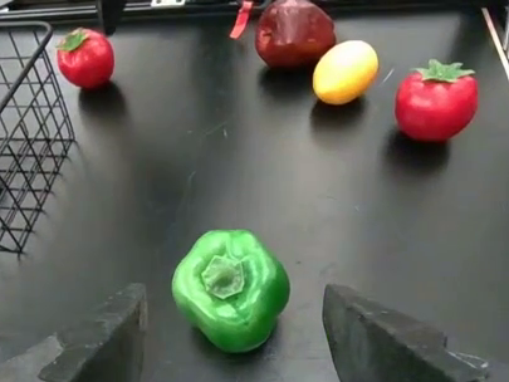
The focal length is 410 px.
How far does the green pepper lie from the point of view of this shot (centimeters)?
roughly 26.2 centimeters
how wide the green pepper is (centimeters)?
roughly 7.7 centimeters
